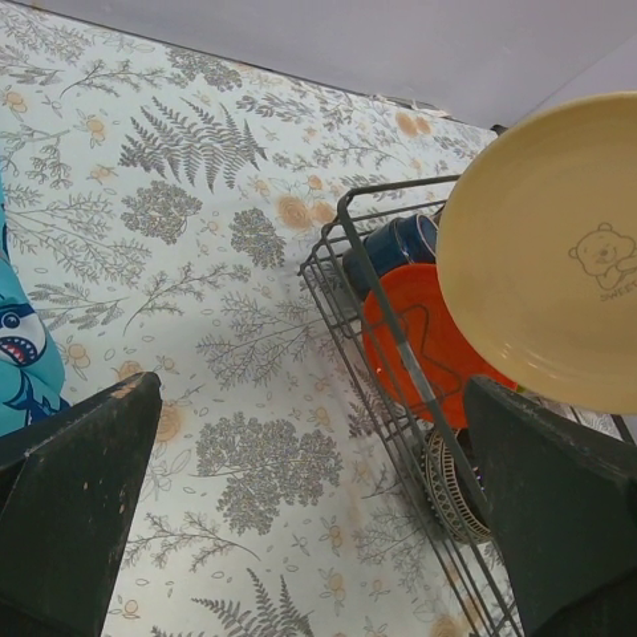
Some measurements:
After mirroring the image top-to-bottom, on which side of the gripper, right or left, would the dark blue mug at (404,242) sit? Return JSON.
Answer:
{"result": "right"}
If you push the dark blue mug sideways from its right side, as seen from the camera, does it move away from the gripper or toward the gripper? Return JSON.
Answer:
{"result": "toward the gripper"}
